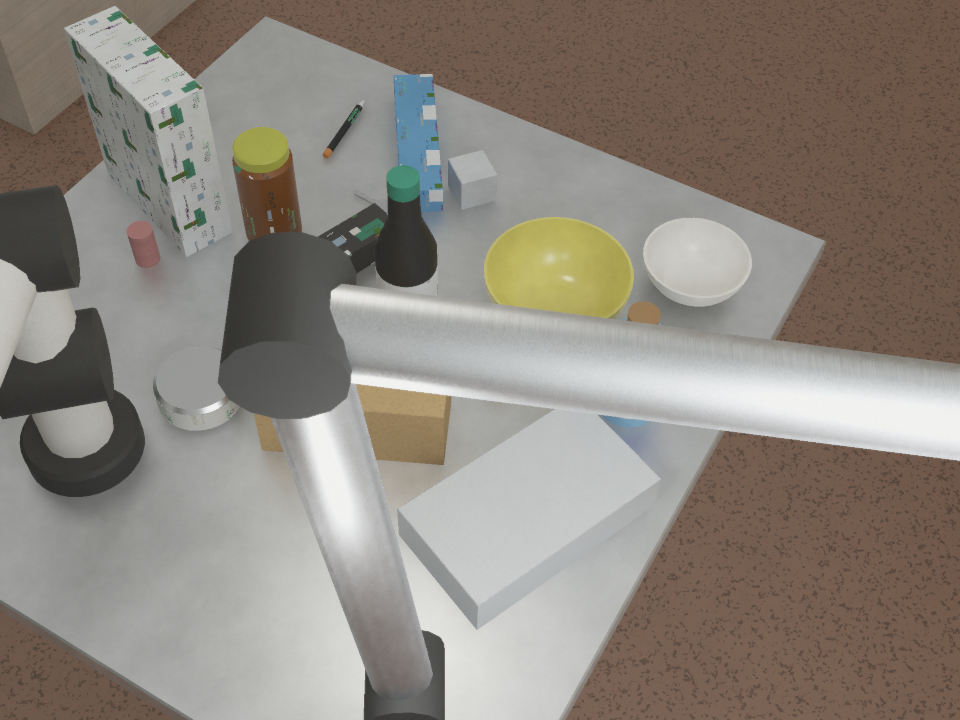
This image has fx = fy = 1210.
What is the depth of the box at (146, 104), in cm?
124.8
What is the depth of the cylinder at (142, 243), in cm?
131.3
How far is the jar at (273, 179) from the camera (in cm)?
125.2
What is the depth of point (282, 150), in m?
1.242
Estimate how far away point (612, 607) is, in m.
1.083
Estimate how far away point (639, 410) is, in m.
0.520
